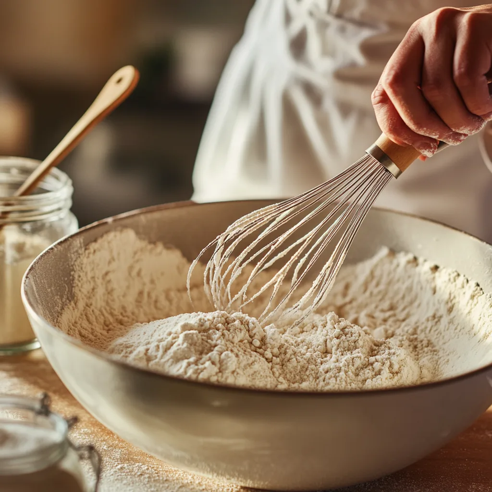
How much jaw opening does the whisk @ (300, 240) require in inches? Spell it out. three inches
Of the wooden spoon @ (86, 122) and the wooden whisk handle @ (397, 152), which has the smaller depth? the wooden whisk handle
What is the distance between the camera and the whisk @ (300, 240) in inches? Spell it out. twenty-six inches
